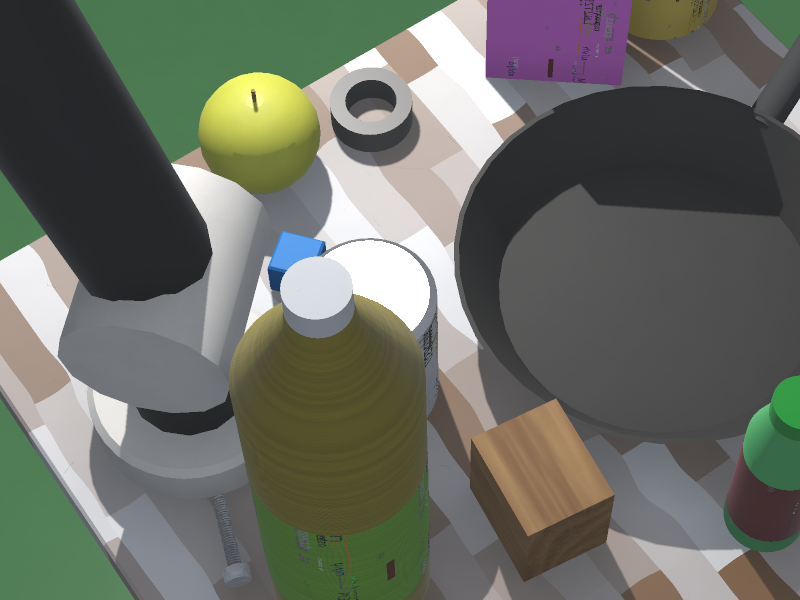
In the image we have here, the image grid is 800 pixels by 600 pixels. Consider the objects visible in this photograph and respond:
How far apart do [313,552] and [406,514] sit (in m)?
0.049

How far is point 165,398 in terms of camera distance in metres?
0.995

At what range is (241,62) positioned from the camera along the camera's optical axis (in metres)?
2.323

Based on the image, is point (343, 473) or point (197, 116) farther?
point (197, 116)

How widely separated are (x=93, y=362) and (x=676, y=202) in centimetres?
38.9

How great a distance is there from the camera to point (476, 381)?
3.669ft

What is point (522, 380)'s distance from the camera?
3.532ft

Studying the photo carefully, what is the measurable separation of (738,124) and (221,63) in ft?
4.094

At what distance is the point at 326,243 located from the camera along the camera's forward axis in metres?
1.168

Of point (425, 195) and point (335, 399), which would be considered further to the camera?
point (425, 195)

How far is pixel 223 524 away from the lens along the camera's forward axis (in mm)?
1065

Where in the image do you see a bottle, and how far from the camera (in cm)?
[335,441], 83.1 cm

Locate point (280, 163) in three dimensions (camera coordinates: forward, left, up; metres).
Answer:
(1.140, 0.071, 0.081)

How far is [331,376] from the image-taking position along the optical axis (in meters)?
0.813

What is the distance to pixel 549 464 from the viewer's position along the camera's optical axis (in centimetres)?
102.1

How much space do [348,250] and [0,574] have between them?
3.560ft

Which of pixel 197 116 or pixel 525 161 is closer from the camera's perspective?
pixel 525 161

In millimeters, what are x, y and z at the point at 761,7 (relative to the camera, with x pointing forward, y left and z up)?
(2347, -440, 356)
